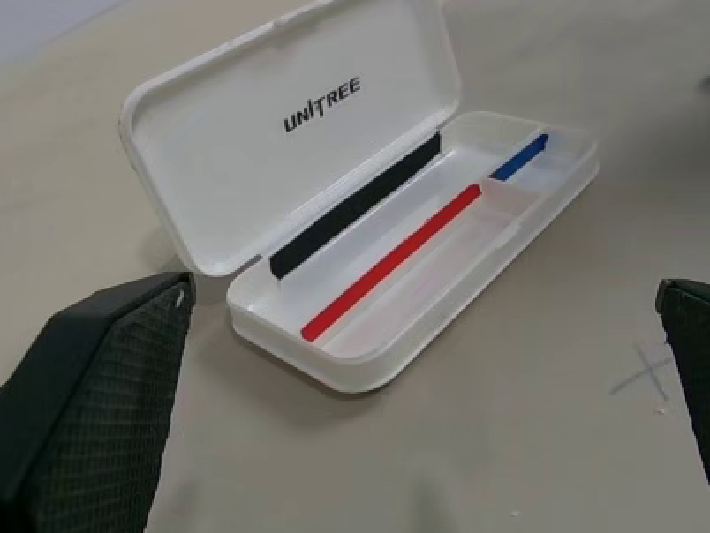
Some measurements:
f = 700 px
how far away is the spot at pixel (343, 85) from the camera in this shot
Approx. 12.7 in

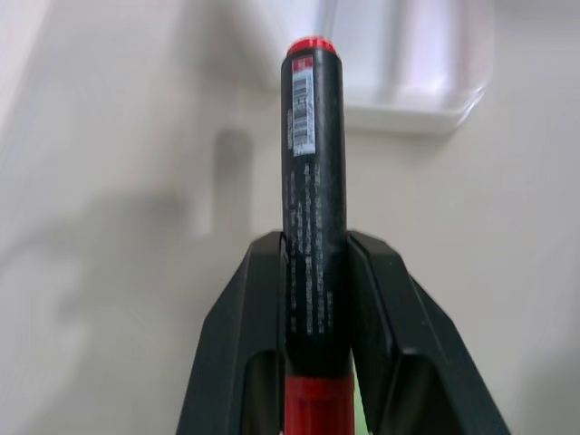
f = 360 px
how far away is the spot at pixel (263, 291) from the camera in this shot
Approx. 2.7 in

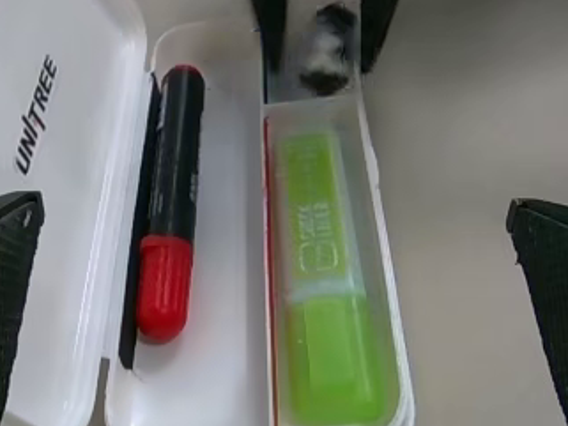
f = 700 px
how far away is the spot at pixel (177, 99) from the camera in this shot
Approx. 10.9 in

